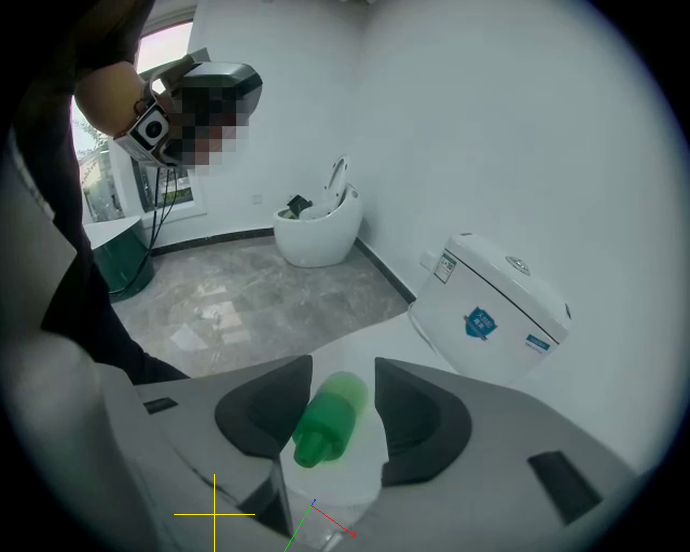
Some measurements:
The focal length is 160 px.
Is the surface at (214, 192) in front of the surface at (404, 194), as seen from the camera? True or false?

False

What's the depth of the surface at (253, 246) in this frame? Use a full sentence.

From where the picture was taken, the surface at (253, 246) is about 5.7 ft away.

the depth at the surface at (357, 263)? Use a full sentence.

From the lens, the surface at (357, 263) is about 5.5 ft away.

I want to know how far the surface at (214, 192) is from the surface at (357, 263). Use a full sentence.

The surface at (357, 263) lies at a distance from the surface at (214, 192) of about 5.9 ft.

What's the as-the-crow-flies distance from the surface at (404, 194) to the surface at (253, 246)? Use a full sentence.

The surface at (404, 194) and the surface at (253, 246) sit about 5.4 ft from each other.

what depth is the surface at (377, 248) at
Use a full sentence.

The camera sees the surface at (377, 248) at a depth of 5.1 ft.

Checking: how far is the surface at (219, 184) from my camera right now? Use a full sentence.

The z-distance from the camera to the surface at (219, 184) is 4.6 ft.

